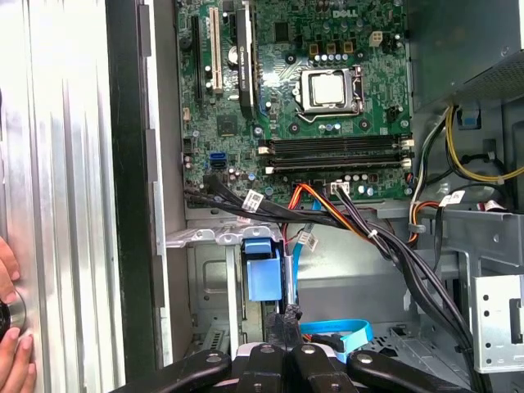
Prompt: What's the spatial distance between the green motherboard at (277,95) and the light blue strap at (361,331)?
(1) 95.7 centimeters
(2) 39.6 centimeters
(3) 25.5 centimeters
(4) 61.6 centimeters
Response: (3)

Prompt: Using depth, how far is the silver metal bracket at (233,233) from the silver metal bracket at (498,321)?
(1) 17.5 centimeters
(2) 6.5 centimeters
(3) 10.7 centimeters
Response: (1)

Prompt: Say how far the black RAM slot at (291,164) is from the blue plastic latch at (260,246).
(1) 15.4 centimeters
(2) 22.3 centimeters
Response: (1)

